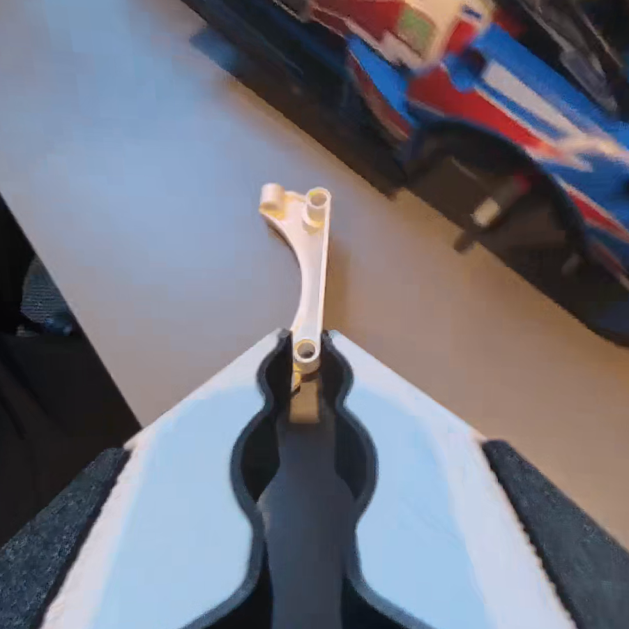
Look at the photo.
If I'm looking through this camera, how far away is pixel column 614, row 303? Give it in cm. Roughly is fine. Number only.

15

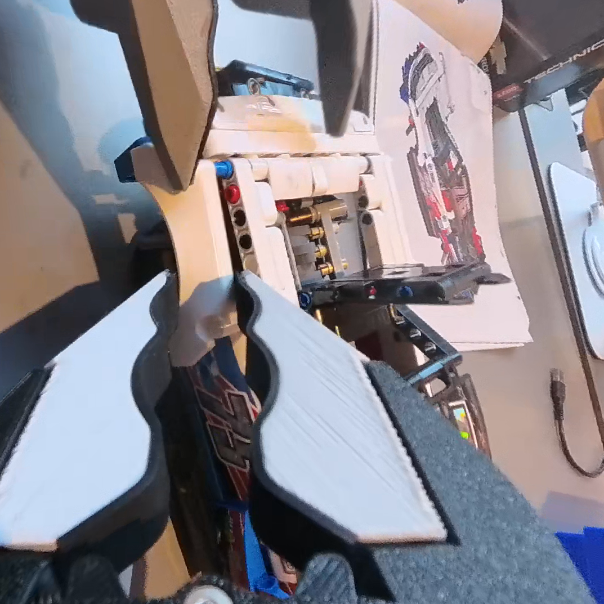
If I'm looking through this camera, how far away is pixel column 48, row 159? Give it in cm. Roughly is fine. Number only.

17

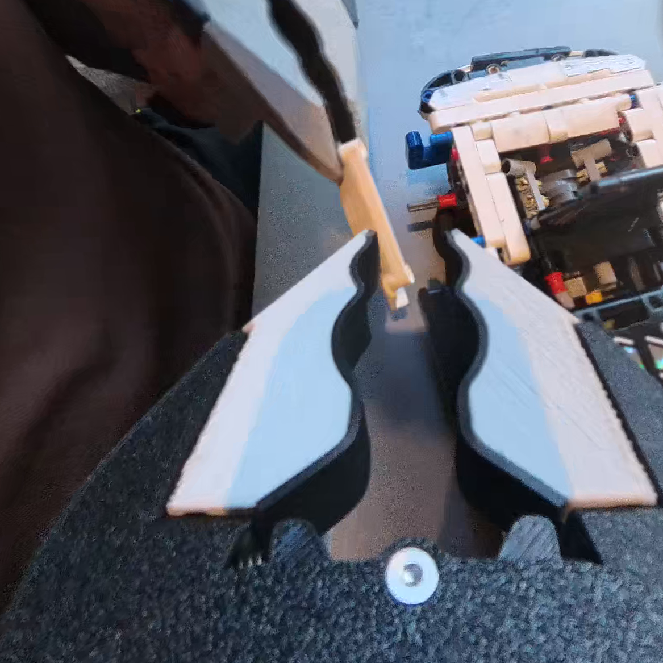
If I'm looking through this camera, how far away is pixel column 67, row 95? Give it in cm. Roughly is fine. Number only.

23

